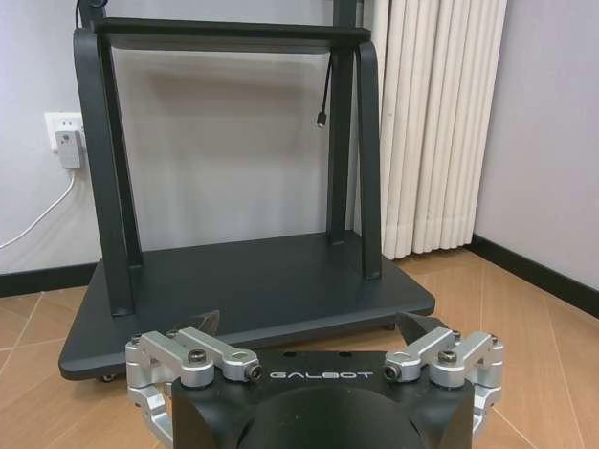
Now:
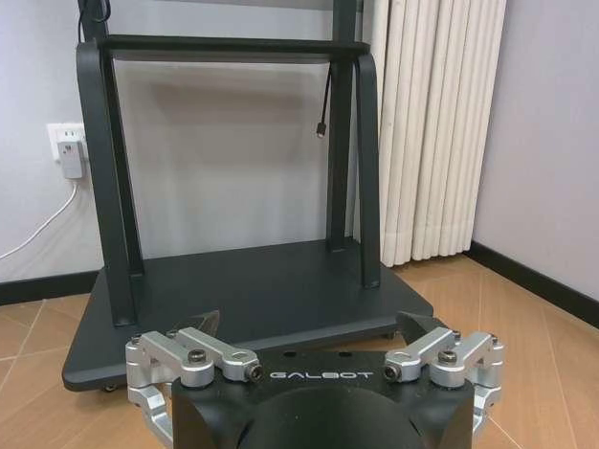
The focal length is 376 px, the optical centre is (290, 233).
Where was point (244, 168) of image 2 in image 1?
[244, 159]
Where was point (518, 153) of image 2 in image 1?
[520, 145]
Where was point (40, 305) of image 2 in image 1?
[38, 297]
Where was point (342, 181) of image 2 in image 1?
[342, 173]
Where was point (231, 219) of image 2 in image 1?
[230, 212]
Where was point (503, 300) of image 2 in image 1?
[505, 293]
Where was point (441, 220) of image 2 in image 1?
[442, 213]
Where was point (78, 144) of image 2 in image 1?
[76, 133]
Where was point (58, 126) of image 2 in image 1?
[56, 116]
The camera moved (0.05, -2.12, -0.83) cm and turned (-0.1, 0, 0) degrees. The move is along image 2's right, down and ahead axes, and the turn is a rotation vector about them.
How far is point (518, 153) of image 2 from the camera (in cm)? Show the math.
Match in image 1: (520, 145)
Lens distortion: small
Corrected for the turn = (520, 145) rotated by (0.1, 0, 0) degrees = (520, 144)
Parallax in y = 144 - 153 = -9 px, too small to triangulate
Estimated depth ≈ 99.5 cm
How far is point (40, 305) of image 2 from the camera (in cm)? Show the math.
Match in image 1: (38, 297)
Lens distortion: small
Corrected for the turn = (38, 297) rotated by (0.1, 0, 0) degrees = (38, 296)
Parallax in y = 296 - 305 = -9 px, too small to triangulate
Estimated depth ≈ 93.5 cm
